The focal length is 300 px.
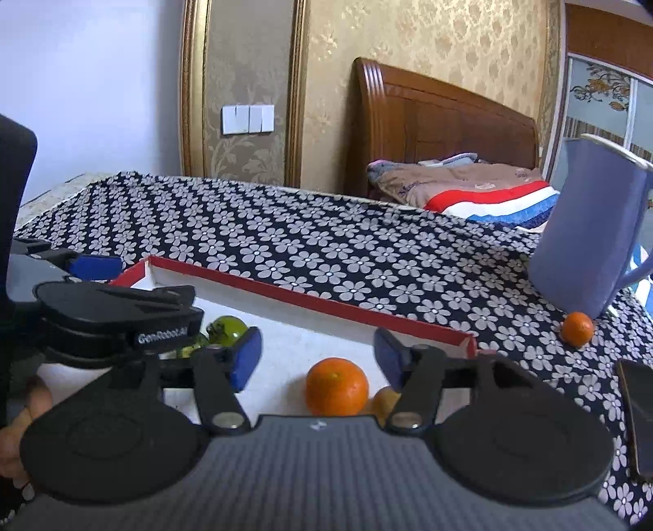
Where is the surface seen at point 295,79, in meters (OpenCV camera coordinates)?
(-0.071, -0.592, 0.885)

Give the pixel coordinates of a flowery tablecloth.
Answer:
(326, 253)

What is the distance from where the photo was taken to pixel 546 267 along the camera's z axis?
33.3cm

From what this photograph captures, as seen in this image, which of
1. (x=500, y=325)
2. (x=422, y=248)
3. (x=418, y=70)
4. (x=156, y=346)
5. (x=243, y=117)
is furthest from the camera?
(x=418, y=70)

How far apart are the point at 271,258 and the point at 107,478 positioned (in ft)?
1.09

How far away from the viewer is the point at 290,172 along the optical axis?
41.54 inches

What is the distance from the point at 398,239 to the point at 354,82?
35.55 inches

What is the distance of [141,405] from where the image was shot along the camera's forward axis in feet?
0.18

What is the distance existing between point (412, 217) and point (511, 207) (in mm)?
877

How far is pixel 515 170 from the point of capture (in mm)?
1398

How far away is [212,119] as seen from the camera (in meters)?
0.83

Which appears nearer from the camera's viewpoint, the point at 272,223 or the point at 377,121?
the point at 272,223

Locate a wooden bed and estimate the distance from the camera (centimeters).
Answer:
(444, 123), 124.0 centimeters

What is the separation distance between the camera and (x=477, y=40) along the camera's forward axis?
3.950 feet

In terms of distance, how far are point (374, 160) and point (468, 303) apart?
87.1 cm

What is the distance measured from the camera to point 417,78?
3.637 ft

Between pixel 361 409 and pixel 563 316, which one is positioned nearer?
pixel 361 409

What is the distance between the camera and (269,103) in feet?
2.95

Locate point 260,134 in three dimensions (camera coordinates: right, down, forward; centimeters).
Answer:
(-18.5, -41.0, 94.0)
